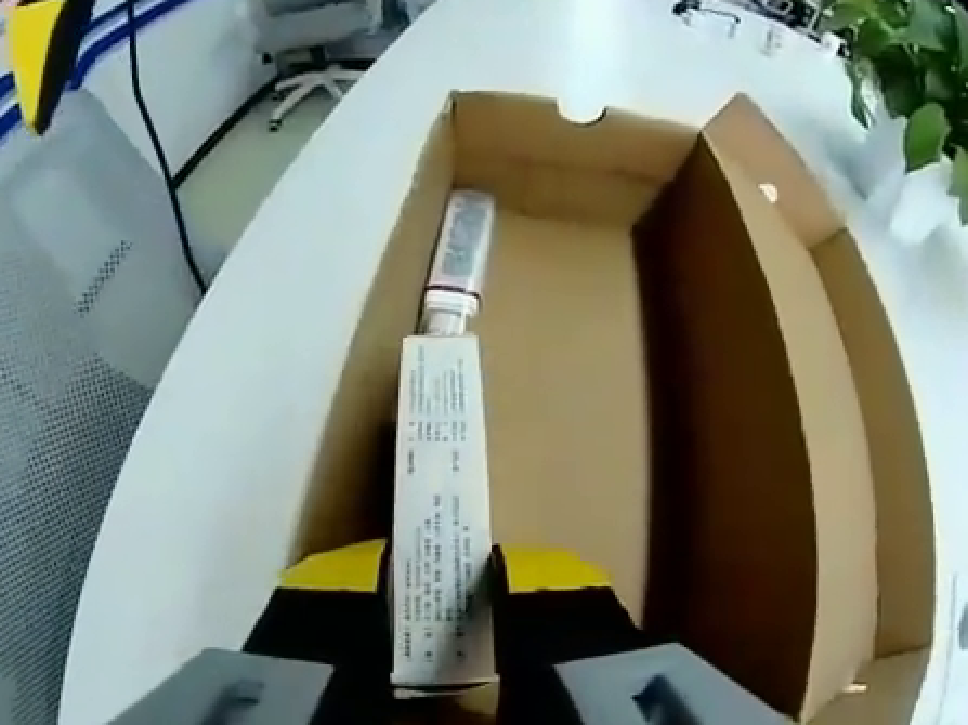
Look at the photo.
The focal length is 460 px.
> Estimate depth: the long white printed tube seen at [442, 462]. [cm]
Around 13.3 cm.
> 4 cm wide hole, the long white printed tube seen at [442, 462] pass or not
Write 1 for yes and 0 for no.
1
> Estimate depth: the open cardboard shoe box seen at [789, 440]. [cm]
Around 12.4 cm.
